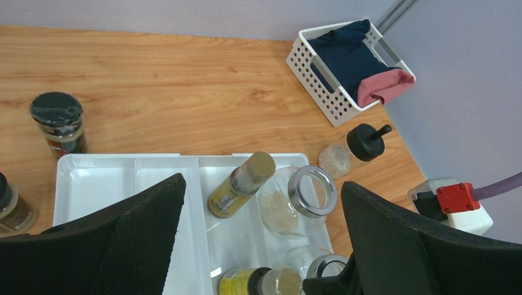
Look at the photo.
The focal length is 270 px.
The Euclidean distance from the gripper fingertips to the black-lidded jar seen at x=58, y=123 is 230 millimeters.
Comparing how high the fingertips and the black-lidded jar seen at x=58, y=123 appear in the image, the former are lower.
